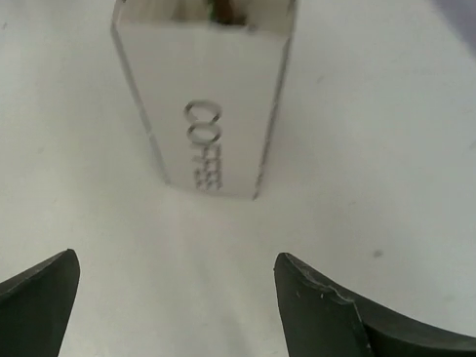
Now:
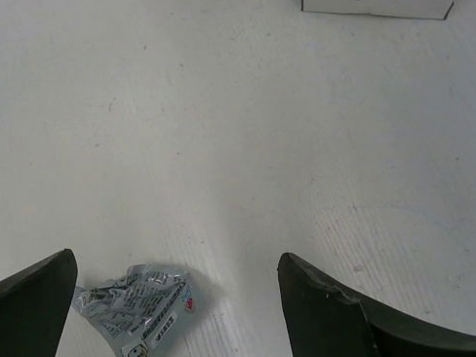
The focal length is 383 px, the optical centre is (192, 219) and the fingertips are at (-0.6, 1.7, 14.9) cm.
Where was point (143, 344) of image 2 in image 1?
out of view
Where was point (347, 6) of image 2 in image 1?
[194, 187]
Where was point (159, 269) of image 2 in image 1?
out of view
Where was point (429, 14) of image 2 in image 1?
[245, 190]
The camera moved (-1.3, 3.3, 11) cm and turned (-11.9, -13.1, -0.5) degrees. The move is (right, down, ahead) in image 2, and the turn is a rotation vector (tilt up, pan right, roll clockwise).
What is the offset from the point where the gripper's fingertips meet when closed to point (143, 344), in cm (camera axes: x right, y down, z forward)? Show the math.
Match in image 1: out of view, so can't triangulate
Depth by eye ≈ 27.3 cm
Right of the camera = (x - centre x) * depth / focal length = (143 - 192) * 27.3 / 383 = -3.5 cm
Down from the camera = (y - centre y) * depth / focal length = (344 - 219) * 27.3 / 383 = 8.9 cm
From the fingertips = (right, down, depth) - fingertips = (-3.5, 8.9, 27.3) - (-0.6, 1.7, 14.9) = (-2.9, 7.2, 12.4) cm
Between the fingers? no
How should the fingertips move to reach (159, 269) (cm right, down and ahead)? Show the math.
Match in image 1: out of view, so can't triangulate
Depth by eye ≈ 27.2 cm
Right of the camera = (x - centre x) * depth / focal length = (159 - 192) * 27.2 / 383 = -2.3 cm
Down from the camera = (y - centre y) * depth / focal length = (269 - 219) * 27.2 / 383 = 3.6 cm
From the fingertips = (right, down, depth) - fingertips = (-2.3, 3.6, 27.2) - (-0.6, 1.7, 14.9) = (-1.7, 1.9, 12.3) cm
Between the fingers? no
